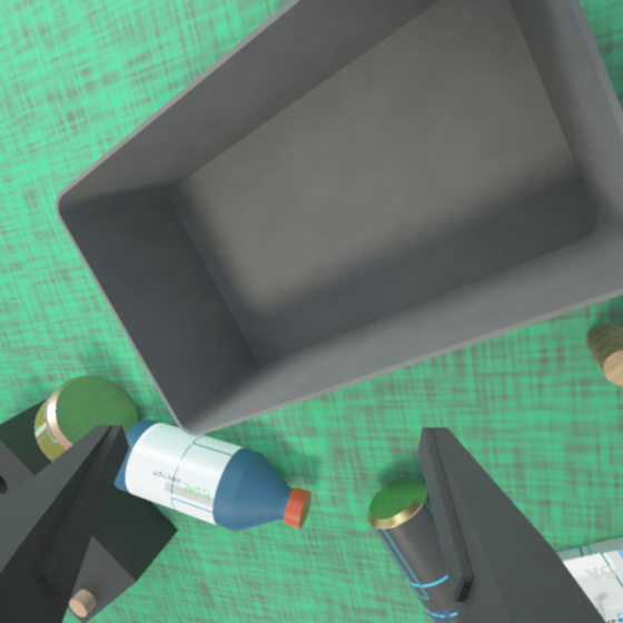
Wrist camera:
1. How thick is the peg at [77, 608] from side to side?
2.3 cm.
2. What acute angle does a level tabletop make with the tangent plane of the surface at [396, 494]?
90 deg.
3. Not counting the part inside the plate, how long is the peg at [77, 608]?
1.2 cm.
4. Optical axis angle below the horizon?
63 deg.
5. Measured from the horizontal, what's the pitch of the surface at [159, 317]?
90 deg.
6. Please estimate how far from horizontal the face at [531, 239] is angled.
0 deg.
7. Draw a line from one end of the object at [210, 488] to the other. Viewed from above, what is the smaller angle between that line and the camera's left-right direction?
4 deg.
